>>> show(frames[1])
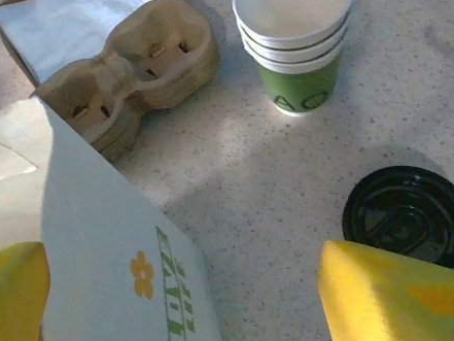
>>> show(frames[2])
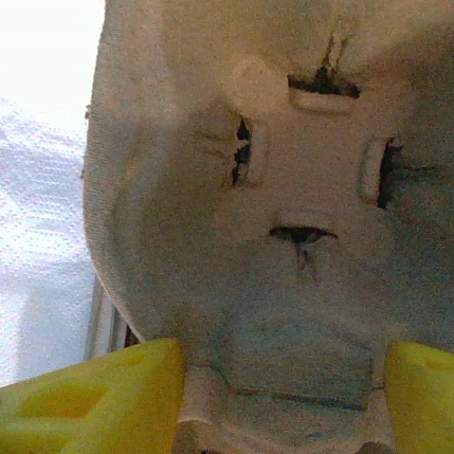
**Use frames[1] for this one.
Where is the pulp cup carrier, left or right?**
left

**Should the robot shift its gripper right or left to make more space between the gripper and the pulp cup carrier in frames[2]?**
left

